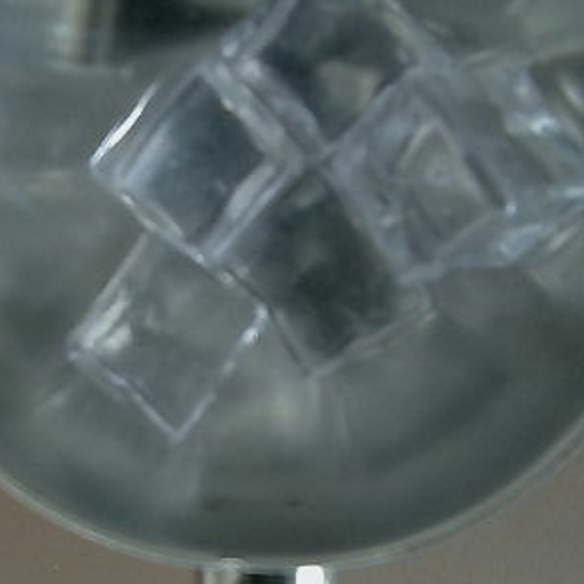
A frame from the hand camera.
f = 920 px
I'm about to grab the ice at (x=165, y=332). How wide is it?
approximately 1.8cm
